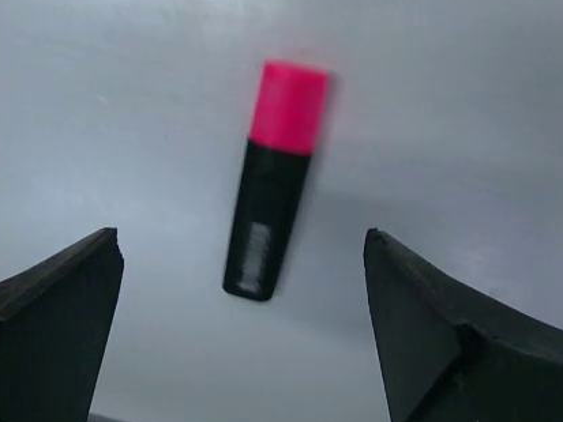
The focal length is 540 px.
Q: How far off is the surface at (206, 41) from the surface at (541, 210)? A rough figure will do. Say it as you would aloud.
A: One hundred fifty-five millimetres.
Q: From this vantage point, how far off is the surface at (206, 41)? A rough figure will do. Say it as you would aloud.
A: Two hundred eighteen millimetres.
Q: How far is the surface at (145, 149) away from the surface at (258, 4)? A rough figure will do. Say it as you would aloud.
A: Eighty millimetres.
